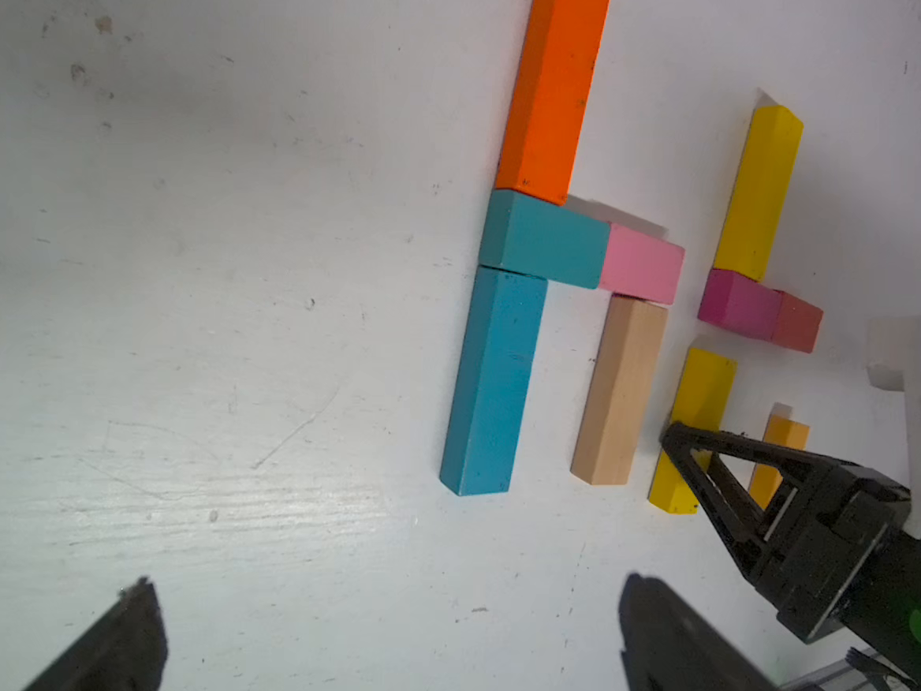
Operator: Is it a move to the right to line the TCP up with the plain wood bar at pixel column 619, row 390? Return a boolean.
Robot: True
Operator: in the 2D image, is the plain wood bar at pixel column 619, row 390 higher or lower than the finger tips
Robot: The plain wood bar at pixel column 619, row 390 is higher in the 2D image.
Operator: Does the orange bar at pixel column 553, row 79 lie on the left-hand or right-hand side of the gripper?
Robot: Hmm, right.
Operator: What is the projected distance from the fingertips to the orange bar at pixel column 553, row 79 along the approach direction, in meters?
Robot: 0.164 m more.
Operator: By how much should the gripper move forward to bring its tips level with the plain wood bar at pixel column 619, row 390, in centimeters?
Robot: Around 15.5 cm to go.
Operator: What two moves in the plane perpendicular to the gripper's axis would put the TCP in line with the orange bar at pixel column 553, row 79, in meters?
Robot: Move the gripper 0.060 m right and 0.068 m up.
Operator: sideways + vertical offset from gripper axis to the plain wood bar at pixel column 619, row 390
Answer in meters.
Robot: Go 0.108 m right and 0.066 m down.
